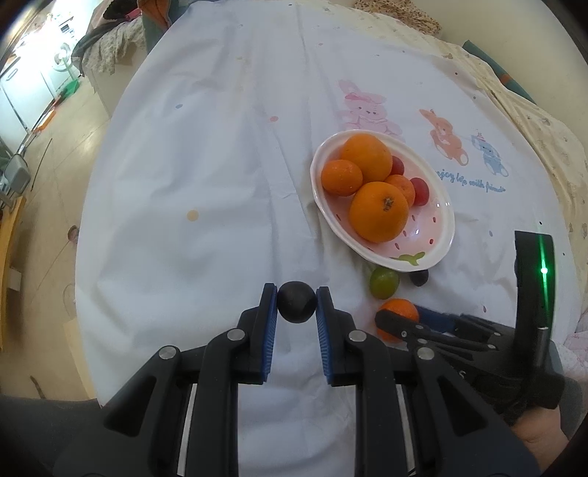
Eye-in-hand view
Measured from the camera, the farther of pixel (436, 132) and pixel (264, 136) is pixel (436, 132).
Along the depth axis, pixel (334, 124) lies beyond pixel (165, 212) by 111 millimetres.
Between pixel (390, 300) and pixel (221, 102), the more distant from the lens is pixel (221, 102).
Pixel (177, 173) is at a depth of 199 millimetres.
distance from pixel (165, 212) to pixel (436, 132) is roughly 453 millimetres
